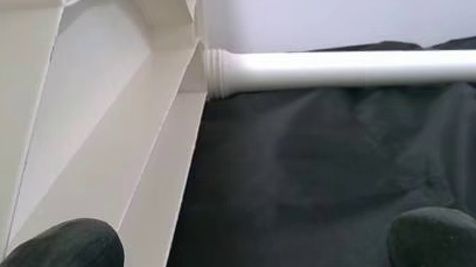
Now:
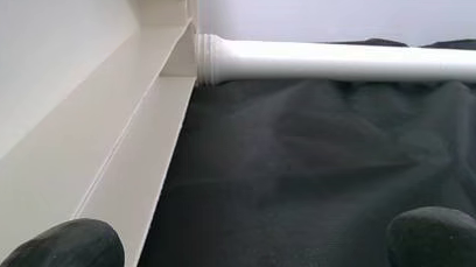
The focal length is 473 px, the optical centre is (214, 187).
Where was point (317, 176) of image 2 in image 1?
[324, 194]
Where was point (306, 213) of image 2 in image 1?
[312, 234]
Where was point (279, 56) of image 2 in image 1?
[287, 69]
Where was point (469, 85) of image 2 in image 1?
[475, 86]
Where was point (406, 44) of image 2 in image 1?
[417, 45]
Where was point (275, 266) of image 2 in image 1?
out of view
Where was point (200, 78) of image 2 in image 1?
[210, 93]
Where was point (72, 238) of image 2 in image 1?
on the gripper
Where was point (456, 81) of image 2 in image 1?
[461, 86]
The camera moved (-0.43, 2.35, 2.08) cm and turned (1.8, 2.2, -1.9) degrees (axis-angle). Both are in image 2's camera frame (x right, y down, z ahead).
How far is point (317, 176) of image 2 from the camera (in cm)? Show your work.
Same point in image 1: (324, 194)
Lens distortion: small
Corrected for the turn = (324, 194) rotated by (-1.8, -2.2, 1.9) degrees = (305, 212)
Disparity in y = 212 − 176 = 36 px
Pixels from centre = 212 − 187 = 25 px
Depth = (focal length × move down − pixels from centre × move ahead) ÷ disparity = (473 × 2.35 − 25 × 2.08) ÷ 36 = (1111.55 − 52) ÷ 36 = 1059.55 ÷ 36 = 29.4 cm
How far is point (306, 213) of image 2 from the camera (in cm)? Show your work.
Same point in image 1: (312, 234)
Lens distortion: small
Corrected for the turn = (312, 234) rotated by (-1.8, -2.2, 1.9) degrees = (292, 252)
Disparity in y = 252 − 213 = 39 px
Pixels from centre = 252 − 187 = 65 px
Depth = (focal length × move down − pixels from centre × move ahead) ÷ disparity = (473 × 2.35 − 65 × 2.08) ÷ 39 = (1111.55 − 135.2) ÷ 39 = 976.35 ÷ 39 = 25.0 cm
